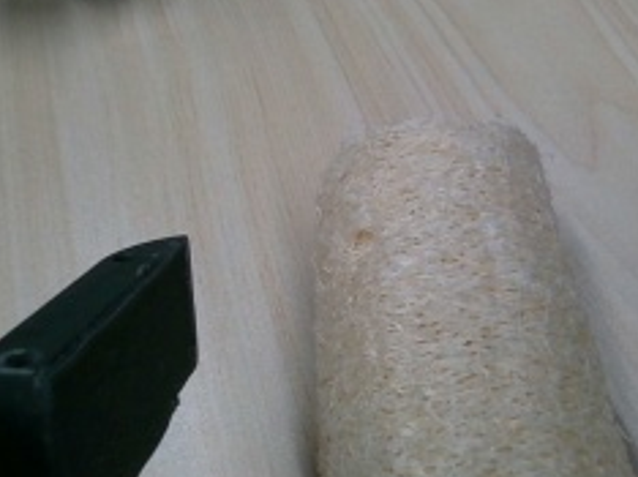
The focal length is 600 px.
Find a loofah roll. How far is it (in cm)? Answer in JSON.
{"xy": [470, 456], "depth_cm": 7.7}
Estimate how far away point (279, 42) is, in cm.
18.1
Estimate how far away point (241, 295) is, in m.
0.141
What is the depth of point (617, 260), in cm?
14.0
